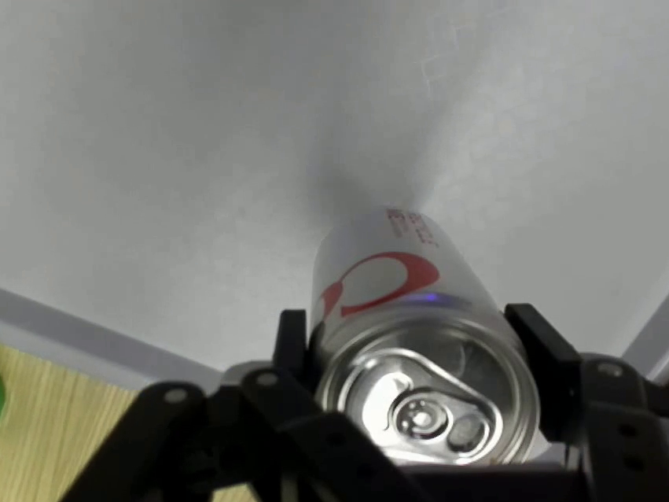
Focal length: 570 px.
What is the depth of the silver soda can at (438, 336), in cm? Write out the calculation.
Physical size ≈ 4.8 cm
Endpoints: (313, 341), (514, 334)
Apparent size = √((514 − 313)² + (341 − 334)²) = 201 px
Distance from the camera = focal length × physical size / apparent size = 570 × 4.8 / 201 = 13.6 cm
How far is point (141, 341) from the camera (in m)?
0.301
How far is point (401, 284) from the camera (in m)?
0.149
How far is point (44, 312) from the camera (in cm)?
29.1
